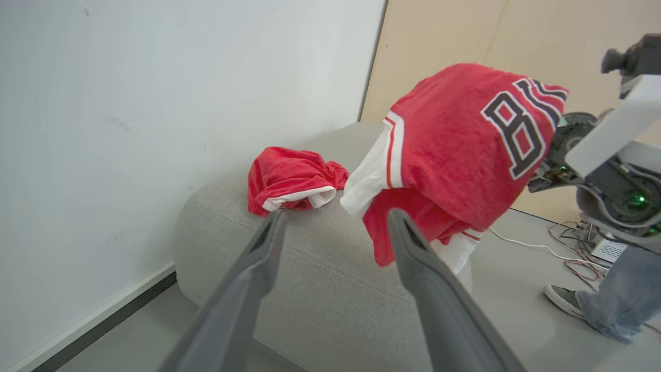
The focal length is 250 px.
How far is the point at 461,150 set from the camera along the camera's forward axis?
0.649ft

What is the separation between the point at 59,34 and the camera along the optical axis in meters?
0.309

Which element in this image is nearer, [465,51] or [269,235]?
[269,235]

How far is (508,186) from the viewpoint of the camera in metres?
0.191

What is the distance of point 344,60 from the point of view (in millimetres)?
1169

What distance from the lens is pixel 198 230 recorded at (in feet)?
1.484

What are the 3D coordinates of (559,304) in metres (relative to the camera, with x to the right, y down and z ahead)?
(0.791, 0.367, 0.827)

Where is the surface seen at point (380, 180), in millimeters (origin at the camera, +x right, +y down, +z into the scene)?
(45, -15, 225)

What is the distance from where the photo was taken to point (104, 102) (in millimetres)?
390

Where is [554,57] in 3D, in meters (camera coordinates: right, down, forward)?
(1.069, -0.670, 1.135)

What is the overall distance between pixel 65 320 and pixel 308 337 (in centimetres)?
45.8

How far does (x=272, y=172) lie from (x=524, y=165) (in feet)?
1.072

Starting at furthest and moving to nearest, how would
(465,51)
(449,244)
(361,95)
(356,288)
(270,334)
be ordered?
(361,95)
(465,51)
(270,334)
(356,288)
(449,244)

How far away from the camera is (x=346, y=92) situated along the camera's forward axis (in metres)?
1.323

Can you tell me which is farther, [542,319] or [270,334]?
[542,319]

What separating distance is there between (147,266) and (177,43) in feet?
1.602

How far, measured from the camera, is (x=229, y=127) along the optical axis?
664 millimetres

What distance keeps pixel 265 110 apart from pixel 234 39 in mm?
220

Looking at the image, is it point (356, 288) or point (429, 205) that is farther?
point (356, 288)

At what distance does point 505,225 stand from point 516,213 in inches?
8.34

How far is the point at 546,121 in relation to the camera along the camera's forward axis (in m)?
0.172

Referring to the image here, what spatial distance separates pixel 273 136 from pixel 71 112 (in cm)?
54.7

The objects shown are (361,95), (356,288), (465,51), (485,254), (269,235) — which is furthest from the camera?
(361,95)
